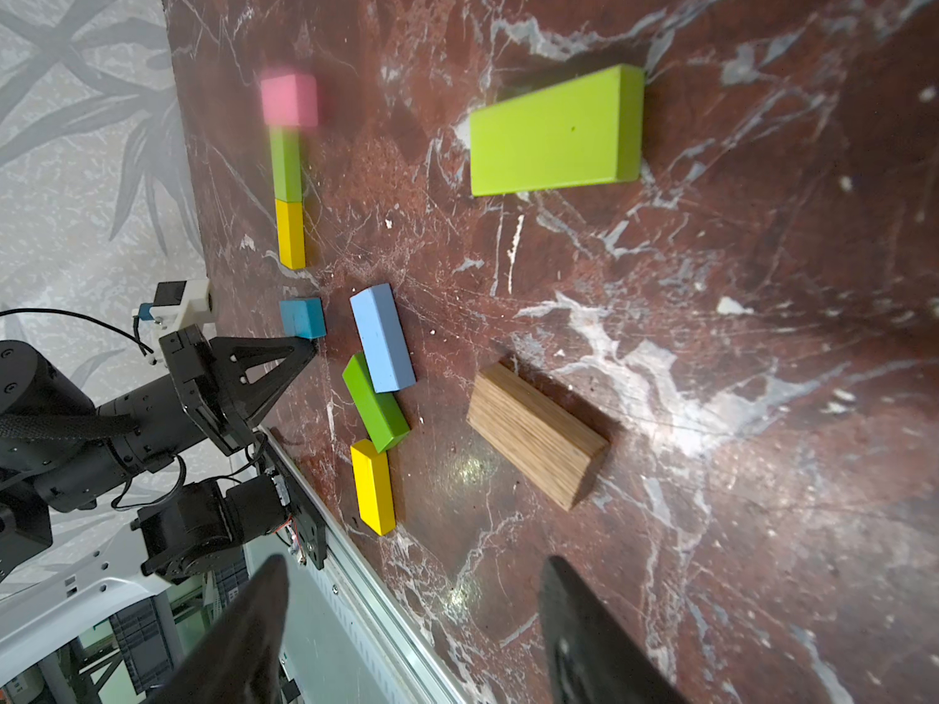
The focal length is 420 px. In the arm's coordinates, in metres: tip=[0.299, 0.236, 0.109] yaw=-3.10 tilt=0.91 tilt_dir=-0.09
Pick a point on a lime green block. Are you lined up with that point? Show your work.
Lime green block: pixel (560, 137)
Going straight down, the gripper lands at: (636, 417)
Gap right in the image ≈ -0.034 m
Gap up in the image ≈ 0.089 m
Image right, in the arm's axes = (cos(yaw), sin(yaw)) = (cos(-3.10), sin(-3.10)) = (-0.999, -0.042)
Image up, in the arm's axes = (-sin(yaw), cos(yaw)) = (0.042, -0.999)
Move = gap right * image right + gap up * image up = -0.034 * (-0.999, -0.042) + 0.089 * (0.042, -0.999) = (0.038, -0.087) m
New position = tip + move = (0.299, 0.236) + (0.038, -0.087) = (0.337, 0.149) m
Length of the move = sqrt(0.038^2 + (-0.087)^2) = 0.095 m
Lined up (within 0.02 m)? 0.095 >= 0.02, so no
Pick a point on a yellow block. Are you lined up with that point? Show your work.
Yellow block: pixel (369, 461)
Going straight down, the gripper lands at: (636, 417)
Gap right in the image ≈ -0.164 m
Gap up in the image ≈ -0.108 m
Image right, in the arm's axes = (cos(yaw), sin(yaw)) = (cos(-3.10), sin(-3.10)) = (-0.999, -0.042)
Image up, in the arm's axes = (-sin(yaw), cos(yaw)) = (0.042, -0.999)
Move = gap right * image right + gap up * image up = -0.164 * (-0.999, -0.042) + (-0.108) * (0.042, -0.999) = (0.159, 0.115) m
New position = tip + move = (0.299, 0.236) + (0.159, 0.115) = (0.458, 0.351) m
Length of the move = sqrt(0.159^2 + 0.115^2) = 0.196 m
Lined up (within 0.02 m)? 0.196 >= 0.02, so no
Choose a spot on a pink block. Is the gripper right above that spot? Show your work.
Pink block: pixel (290, 93)
Going straight down, the gripper lands at: (636, 417)
Gap right in the image ≈ -0.240 m
Gap up in the image ≈ 0.121 m
Image right, in the arm's axes = (cos(yaw), sin(yaw)) = (cos(-3.10), sin(-3.10)) = (-0.999, -0.042)
Image up, in the arm's axes = (-sin(yaw), cos(yaw)) = (0.042, -0.999)
Move = gap right * image right + gap up * image up = -0.240 * (-0.999, -0.042) + 0.121 * (0.042, -0.999) = (0.245, -0.111) m
New position = tip + move = (0.299, 0.236) + (0.245, -0.111) = (0.544, 0.125) m
Length of the move = sqrt(0.245^2 + (-0.111)^2) = 0.269 m
Lined up (within 0.02 m)? 0.269 >= 0.02, so no
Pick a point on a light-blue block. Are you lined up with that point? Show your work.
Light-blue block: pixel (373, 305)
Going straight down, the gripper lands at: (636, 417)
Gap right in the image ≈ -0.151 m
Gap up in the image ≈ 0.005 m
Image right, in the arm's axes = (cos(yaw), sin(yaw)) = (cos(-3.10), sin(-3.10)) = (-0.999, -0.042)
Image up, in the arm's axes = (-sin(yaw), cos(yaw)) = (0.042, -0.999)
Move = gap right * image right + gap up * image up = -0.151 * (-0.999, -0.042) + 0.005 * (0.042, -0.999) = (0.151, 0.001) m
New position = tip + move = (0.299, 0.236) + (0.151, 0.001) = (0.450, 0.237) m
Length of the move = sqrt(0.151^2 + 0.001^2) = 0.151 m
Lined up (within 0.02 m)? 0.151 >= 0.02, so no
